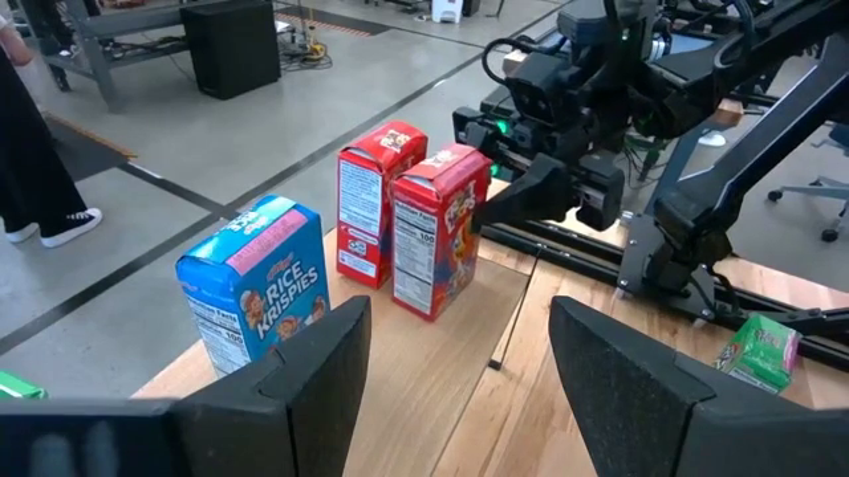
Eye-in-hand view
Take the green cereal box at pixel 756,358 as the reference point: in the frame, is the red box at pixel 441,190 up or down from it?
Answer: up
right or left: gripper position relative to the green cereal box at pixel 756,358 in the photo?
Answer: left
Toward the red box at pixel 441,190: must the green cereal box at pixel 756,358 shift left or right in the frame?
Answer: left
Is 4 inches forward too far, in the sense that the gripper's fingertips would go past the red box at pixel 441,190?
Answer: no
